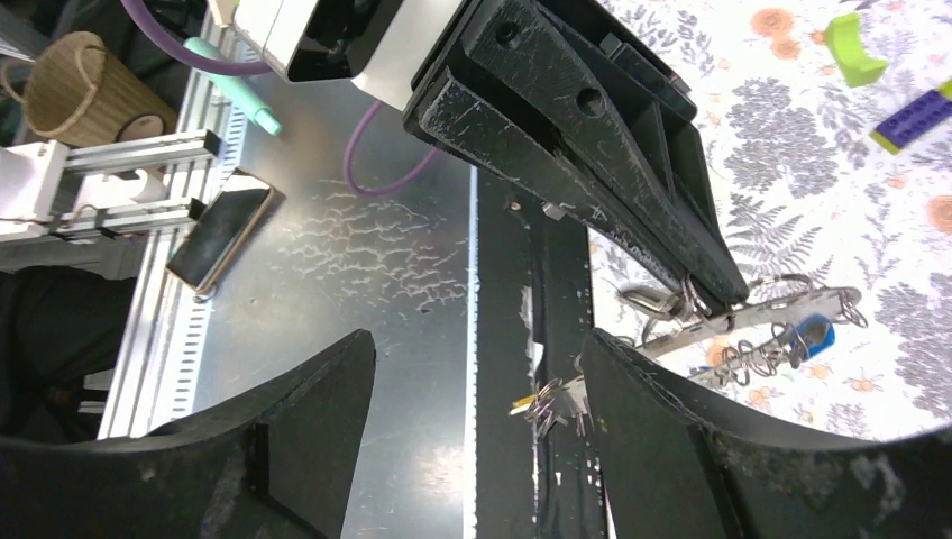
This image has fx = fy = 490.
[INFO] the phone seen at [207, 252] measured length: 16.2 centimetres
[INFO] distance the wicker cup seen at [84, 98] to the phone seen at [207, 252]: 163.3 centimetres
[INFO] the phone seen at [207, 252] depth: 62.3 centimetres
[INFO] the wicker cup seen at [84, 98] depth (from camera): 171.2 centimetres
